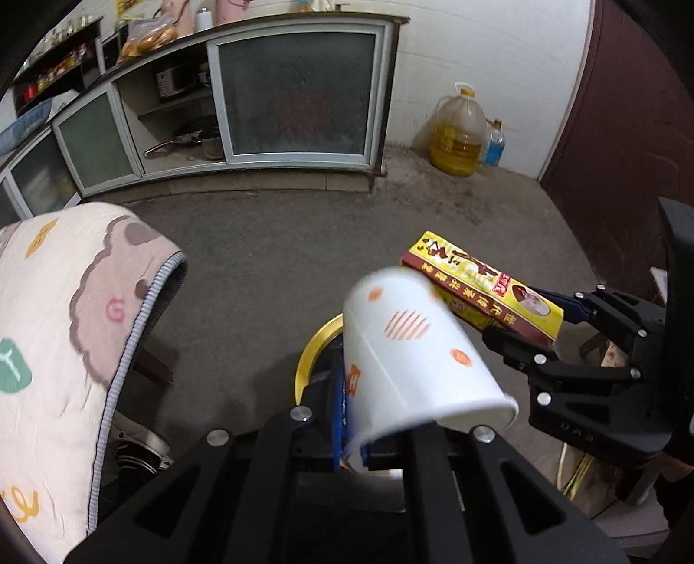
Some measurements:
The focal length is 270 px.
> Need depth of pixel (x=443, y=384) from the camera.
Around 7.2 centimeters
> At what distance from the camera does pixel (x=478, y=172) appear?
Around 131.4 centimeters
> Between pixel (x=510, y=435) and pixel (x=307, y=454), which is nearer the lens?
Pixel (x=307, y=454)
